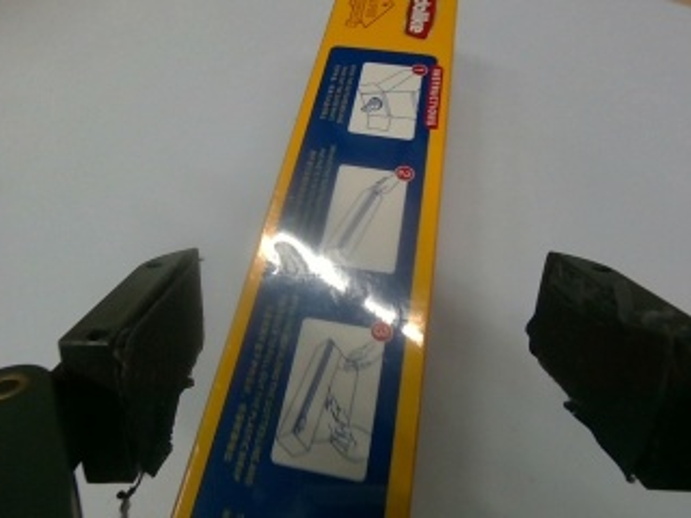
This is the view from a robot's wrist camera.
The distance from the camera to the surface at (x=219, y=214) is 8.2 in.
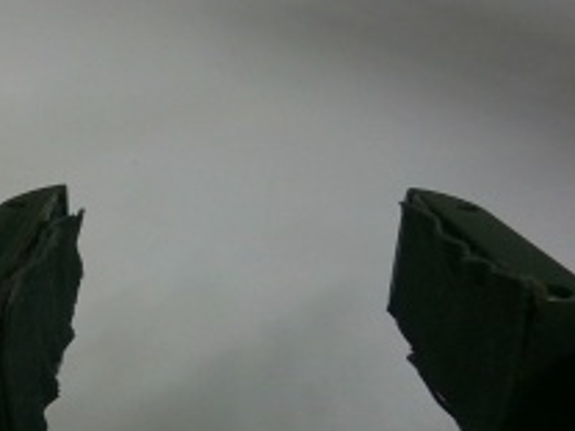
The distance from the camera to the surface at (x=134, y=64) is 9.9 in.
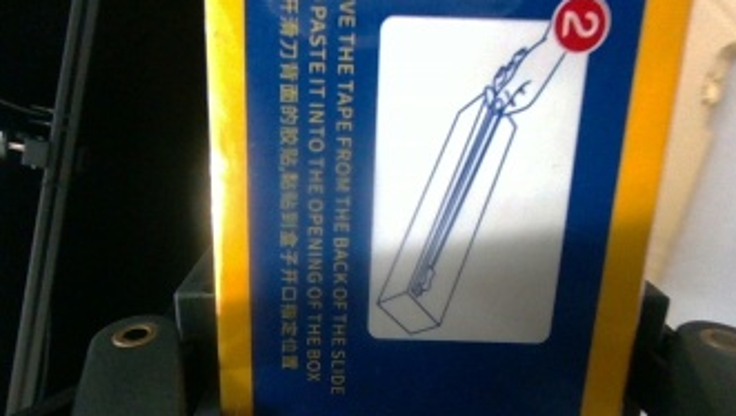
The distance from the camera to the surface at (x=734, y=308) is 10.3 in.
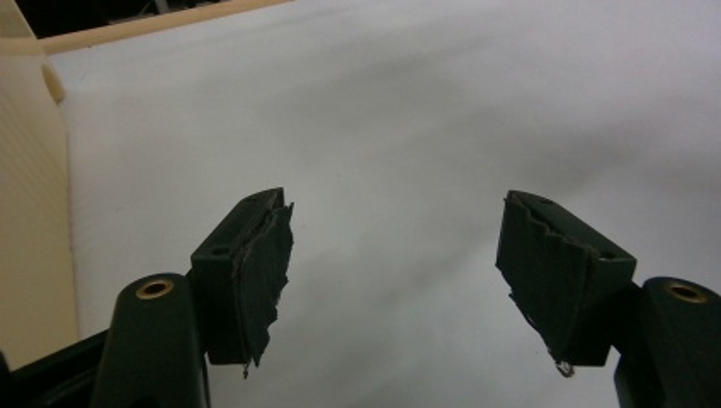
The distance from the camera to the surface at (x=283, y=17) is 14.6 in.
